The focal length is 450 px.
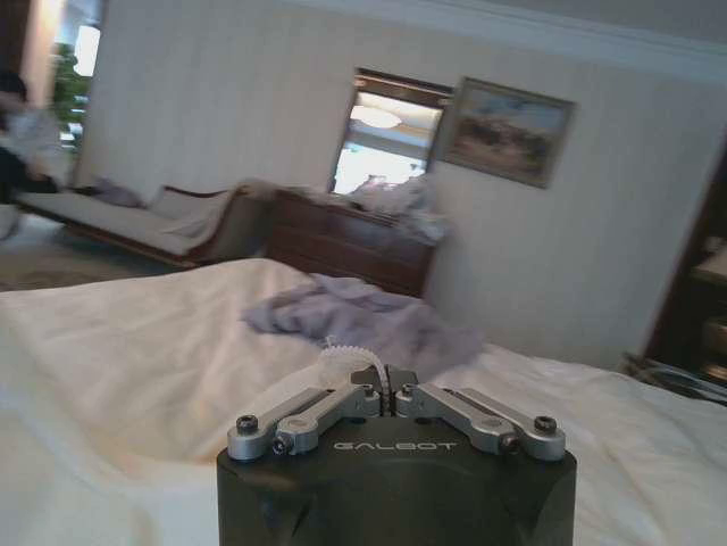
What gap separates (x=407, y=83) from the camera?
322.5 cm

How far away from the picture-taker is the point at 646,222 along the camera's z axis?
118.76 inches

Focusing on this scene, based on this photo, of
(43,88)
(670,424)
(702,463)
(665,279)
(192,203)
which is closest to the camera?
(702,463)

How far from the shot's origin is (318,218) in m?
3.040

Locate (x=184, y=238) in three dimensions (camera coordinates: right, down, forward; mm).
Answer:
(-1169, -250, 2990)

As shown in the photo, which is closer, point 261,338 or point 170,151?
point 261,338

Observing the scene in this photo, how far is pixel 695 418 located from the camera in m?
1.004

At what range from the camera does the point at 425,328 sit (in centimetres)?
108.0

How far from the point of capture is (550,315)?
321.0cm

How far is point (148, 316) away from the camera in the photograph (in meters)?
0.793

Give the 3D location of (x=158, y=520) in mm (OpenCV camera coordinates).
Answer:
(-170, 208, 374)

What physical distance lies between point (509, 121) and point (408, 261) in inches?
50.27

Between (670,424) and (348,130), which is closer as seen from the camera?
(670,424)

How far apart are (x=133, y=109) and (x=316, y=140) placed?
1689mm

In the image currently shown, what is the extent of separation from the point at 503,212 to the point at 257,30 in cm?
240.3

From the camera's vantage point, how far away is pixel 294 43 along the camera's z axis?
3.458 meters

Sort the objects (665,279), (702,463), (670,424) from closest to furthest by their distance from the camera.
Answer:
(702,463), (670,424), (665,279)

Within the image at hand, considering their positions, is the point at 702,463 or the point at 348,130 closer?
the point at 702,463

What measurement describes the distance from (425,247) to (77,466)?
260.6 cm

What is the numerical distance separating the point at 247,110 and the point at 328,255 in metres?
1.488

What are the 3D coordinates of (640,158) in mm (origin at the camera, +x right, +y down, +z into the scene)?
(1918, -793, 2996)

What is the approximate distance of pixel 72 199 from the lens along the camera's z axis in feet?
10.774

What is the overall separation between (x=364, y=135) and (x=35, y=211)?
248.3cm
